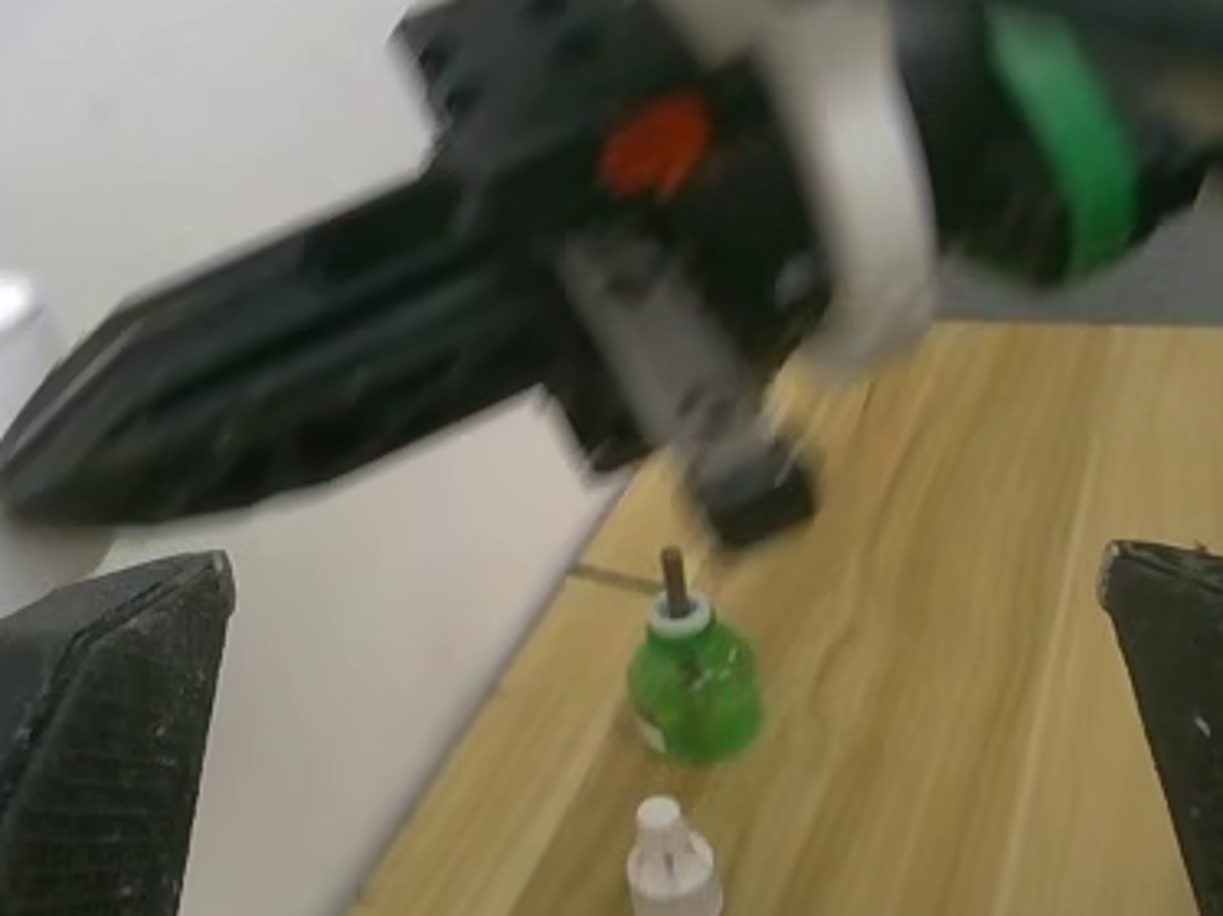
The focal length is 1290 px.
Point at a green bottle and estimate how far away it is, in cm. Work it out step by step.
Position in the image: (691, 669)
Edges: (674, 549), (703, 763)
Apparent size = √((703 - 674)² + (763 - 549)²) = 216 px
Actual size ≈ 7.5 cm
Distance = focal length · actual size / apparent size = 1290 · 7.5 / 216 = 44.8 cm
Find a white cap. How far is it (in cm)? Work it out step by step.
Position in the image: (678, 898)
Edges: (629, 868), (714, 868)
Apparent size = 714 - 629 = 85 px
Actual size ≈ 2.6 cm
Distance = focal length · actual size / apparent size = 1290 · 2.6 / 85 = 39.5 cm
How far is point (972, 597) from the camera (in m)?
0.48
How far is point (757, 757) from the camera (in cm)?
43.6
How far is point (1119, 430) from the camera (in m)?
0.54
